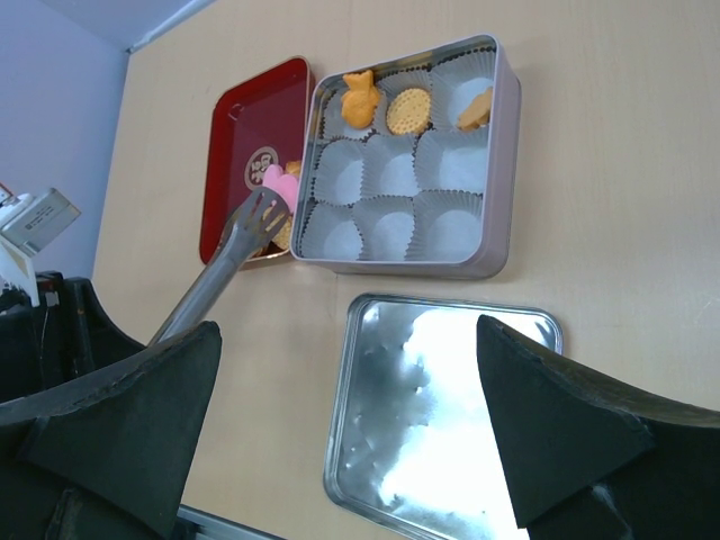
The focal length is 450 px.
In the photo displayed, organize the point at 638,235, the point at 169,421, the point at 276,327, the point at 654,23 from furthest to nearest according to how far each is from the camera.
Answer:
the point at 276,327, the point at 654,23, the point at 638,235, the point at 169,421

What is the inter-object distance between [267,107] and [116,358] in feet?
1.189

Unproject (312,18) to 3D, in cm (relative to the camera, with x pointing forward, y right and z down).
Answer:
(53.9, -6.1, -31.1)

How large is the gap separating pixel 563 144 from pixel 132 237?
1.992ft

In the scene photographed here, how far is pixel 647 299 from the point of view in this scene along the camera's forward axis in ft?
0.955

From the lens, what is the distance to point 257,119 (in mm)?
559

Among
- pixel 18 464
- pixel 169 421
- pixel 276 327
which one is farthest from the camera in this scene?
pixel 276 327

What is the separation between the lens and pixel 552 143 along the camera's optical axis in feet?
1.137

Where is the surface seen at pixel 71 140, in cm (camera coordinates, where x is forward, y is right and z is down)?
(75.9, -50.2, -23.0)

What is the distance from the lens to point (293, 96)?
0.530 m

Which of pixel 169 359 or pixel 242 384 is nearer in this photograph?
pixel 169 359

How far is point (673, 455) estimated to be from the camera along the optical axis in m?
0.054

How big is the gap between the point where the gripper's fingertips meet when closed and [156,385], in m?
0.063

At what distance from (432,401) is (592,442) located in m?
0.295

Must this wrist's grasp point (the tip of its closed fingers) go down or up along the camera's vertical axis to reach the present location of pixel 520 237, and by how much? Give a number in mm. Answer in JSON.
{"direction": "up", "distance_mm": 47}

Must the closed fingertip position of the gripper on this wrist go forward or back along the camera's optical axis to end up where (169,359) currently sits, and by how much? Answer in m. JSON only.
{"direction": "back", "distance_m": 0.039}

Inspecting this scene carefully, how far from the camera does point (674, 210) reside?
0.960 ft

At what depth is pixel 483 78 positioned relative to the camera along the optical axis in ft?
1.227

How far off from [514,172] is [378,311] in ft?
0.540

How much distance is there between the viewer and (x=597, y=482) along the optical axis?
7.2 centimetres

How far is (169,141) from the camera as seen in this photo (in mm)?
670

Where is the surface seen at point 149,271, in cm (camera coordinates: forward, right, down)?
(62.7, -30.2, -0.2)

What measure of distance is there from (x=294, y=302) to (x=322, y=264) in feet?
0.257

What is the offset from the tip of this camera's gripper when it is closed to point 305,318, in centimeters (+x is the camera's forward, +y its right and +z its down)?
(30.1, -5.2, 2.7)

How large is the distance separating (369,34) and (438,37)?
0.294 feet

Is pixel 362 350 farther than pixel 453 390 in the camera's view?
Yes

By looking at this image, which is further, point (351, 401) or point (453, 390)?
point (351, 401)
